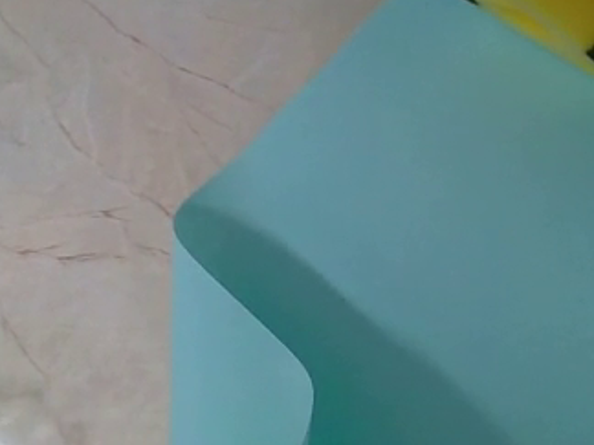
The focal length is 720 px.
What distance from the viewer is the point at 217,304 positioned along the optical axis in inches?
5.06

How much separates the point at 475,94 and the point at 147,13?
6.7cm

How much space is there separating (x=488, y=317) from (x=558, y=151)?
1.21 inches

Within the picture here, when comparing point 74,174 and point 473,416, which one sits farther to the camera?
point 74,174

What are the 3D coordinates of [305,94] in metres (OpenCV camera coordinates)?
(0.001, -0.023, 0.135)

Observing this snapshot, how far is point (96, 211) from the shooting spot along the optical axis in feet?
0.453

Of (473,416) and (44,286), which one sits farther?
(44,286)

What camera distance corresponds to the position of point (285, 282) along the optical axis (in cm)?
12.7

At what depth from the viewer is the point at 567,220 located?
0.393 feet

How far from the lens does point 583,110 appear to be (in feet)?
0.407

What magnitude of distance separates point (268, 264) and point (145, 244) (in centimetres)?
2.4

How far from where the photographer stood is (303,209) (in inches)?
5.10

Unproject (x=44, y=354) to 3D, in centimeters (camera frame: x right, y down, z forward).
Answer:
(-4.7, 2.5, 13.2)

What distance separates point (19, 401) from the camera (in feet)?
0.430

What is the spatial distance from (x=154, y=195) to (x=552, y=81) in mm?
74

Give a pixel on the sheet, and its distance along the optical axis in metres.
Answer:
[532,325], 0.117 metres

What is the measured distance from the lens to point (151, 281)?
132 mm

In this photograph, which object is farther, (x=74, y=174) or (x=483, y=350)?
(x=74, y=174)
